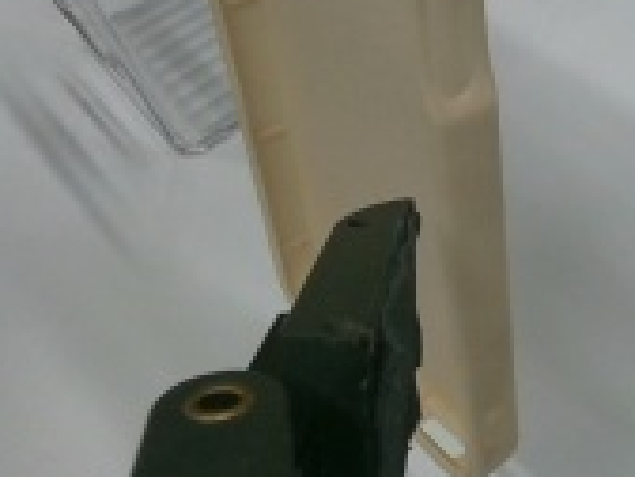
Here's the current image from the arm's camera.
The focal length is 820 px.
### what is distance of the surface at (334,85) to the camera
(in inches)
6.0 inches

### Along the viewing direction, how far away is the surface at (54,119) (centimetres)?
32.7 centimetres

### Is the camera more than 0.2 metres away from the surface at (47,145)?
Yes

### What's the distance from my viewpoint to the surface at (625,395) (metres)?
0.202 metres

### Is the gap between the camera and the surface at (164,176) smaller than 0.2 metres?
No

